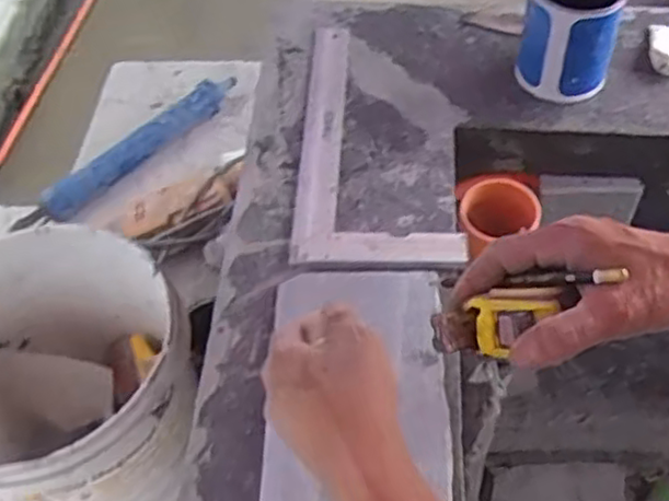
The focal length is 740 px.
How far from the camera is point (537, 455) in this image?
1695mm

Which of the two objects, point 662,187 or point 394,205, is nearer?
point 394,205

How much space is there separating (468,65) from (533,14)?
0.111 metres

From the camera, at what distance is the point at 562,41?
0.751 meters

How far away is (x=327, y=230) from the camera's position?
73.0 centimetres

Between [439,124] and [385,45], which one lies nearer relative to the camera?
[439,124]

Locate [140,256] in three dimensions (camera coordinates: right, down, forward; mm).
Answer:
(-225, 7, 896)

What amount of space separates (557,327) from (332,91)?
1.738 feet

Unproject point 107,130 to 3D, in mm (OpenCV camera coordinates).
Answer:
(-461, -247, 1572)

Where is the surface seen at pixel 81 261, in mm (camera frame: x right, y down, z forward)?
(-305, 14, 933)

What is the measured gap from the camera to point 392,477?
347 millimetres

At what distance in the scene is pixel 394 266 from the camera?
27.17 inches

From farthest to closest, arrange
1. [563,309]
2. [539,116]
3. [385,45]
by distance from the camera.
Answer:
[385,45] → [539,116] → [563,309]

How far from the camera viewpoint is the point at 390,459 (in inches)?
13.88

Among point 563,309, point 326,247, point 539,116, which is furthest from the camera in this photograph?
point 539,116

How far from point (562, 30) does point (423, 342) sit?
1.177 feet

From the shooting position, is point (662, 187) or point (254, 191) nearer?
point (254, 191)

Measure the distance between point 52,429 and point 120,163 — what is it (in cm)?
57.7

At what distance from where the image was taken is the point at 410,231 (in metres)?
0.724

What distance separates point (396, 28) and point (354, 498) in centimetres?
70.5

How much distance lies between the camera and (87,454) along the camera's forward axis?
0.754 meters

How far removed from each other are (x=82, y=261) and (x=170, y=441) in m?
0.247

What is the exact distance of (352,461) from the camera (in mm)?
348
